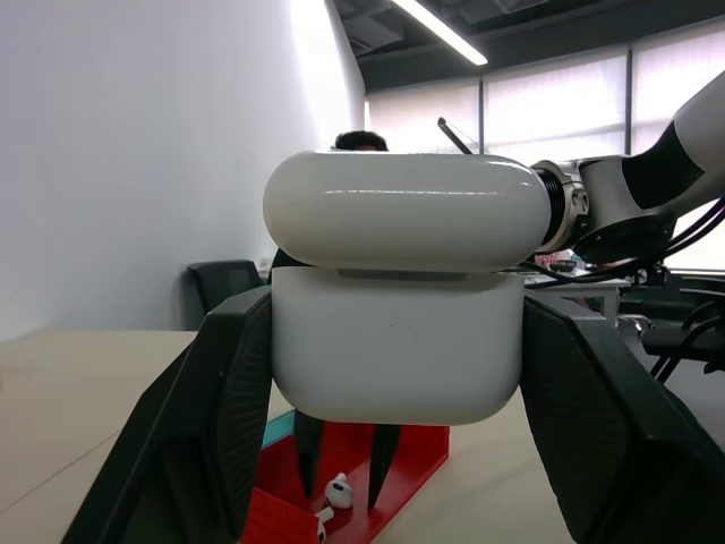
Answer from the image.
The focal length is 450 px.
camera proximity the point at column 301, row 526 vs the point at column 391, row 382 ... The point at column 391, row 382
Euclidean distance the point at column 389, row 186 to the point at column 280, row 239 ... 2.1 centimeters
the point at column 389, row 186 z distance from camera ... 7.6 centimeters
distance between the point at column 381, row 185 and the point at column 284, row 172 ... 1.7 centimeters
